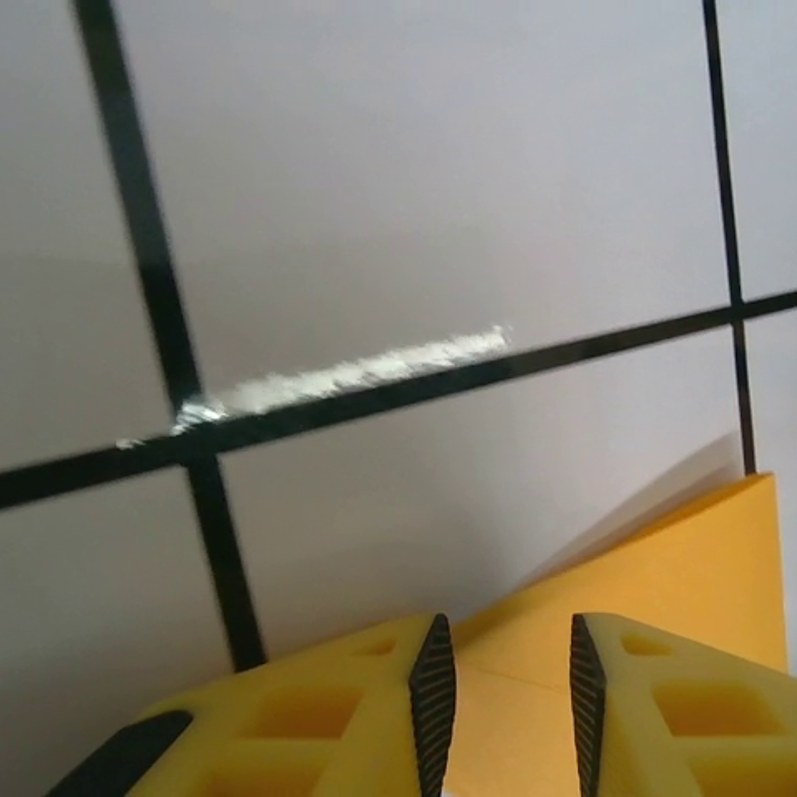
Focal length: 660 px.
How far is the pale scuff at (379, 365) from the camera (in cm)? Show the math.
True size: about 4.6 cm
Endpoints: (177, 415), (507, 335)
Size in pixels = sqrt((507 - 177)^2 + (415 - 335)^2) = 340 px
Distance from the camera = focal length * true size / size in pixels = 660 * 4.6 / 340 = 8.9 cm
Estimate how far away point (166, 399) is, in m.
0.073
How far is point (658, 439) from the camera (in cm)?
11.8
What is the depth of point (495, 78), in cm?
9.4
